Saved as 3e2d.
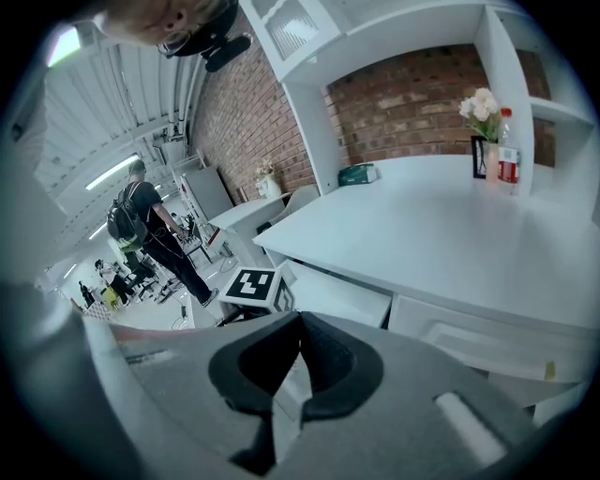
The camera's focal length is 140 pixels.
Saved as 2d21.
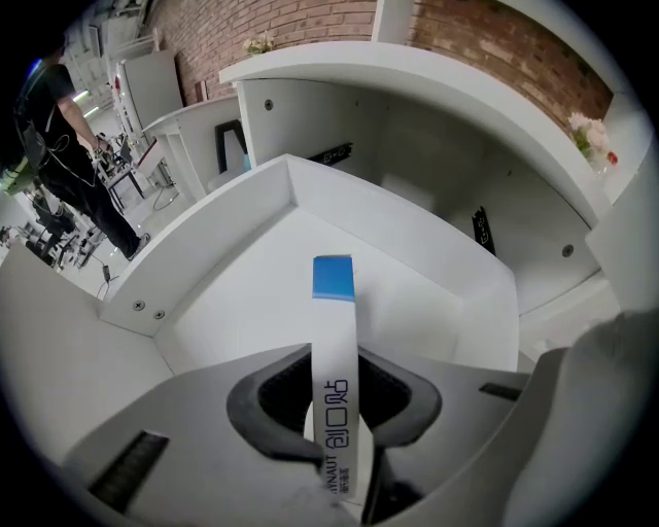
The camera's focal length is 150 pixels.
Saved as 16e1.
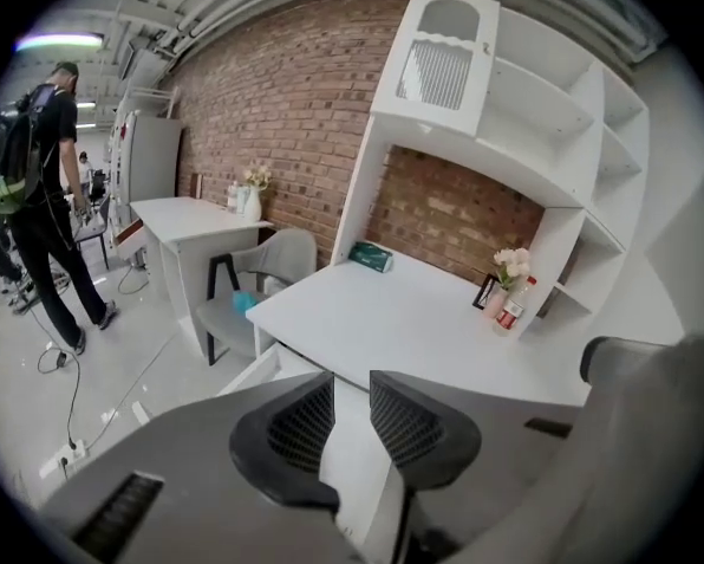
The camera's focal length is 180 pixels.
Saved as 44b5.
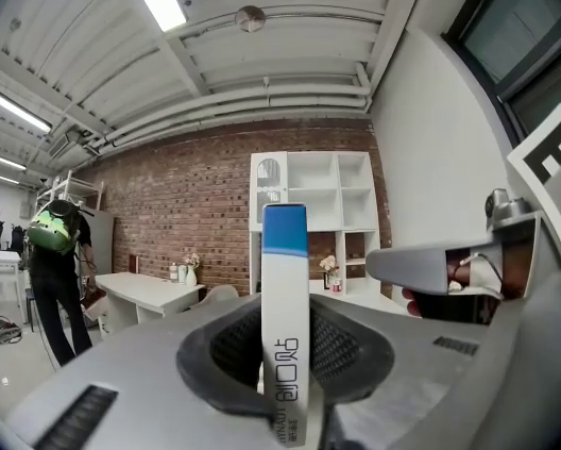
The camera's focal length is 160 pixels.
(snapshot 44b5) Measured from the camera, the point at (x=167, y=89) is 51.6in away.
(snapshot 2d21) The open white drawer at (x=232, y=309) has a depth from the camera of 6.2in.
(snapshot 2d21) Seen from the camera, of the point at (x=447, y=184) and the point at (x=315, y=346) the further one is the point at (x=447, y=184).
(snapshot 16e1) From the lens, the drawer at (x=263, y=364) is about 15.2in away.
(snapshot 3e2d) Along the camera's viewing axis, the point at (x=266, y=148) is 43.6in out.
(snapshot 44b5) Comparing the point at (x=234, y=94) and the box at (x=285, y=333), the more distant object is the point at (x=234, y=94).
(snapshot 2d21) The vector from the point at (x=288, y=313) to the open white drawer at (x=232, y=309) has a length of 2.6in.
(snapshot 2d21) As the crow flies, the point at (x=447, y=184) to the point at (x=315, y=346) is 23.4in.
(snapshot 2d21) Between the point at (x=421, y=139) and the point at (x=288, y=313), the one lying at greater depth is the point at (x=421, y=139).
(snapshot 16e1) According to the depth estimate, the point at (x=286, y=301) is 16.0in from the camera.
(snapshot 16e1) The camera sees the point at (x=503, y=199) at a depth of 23.4in.
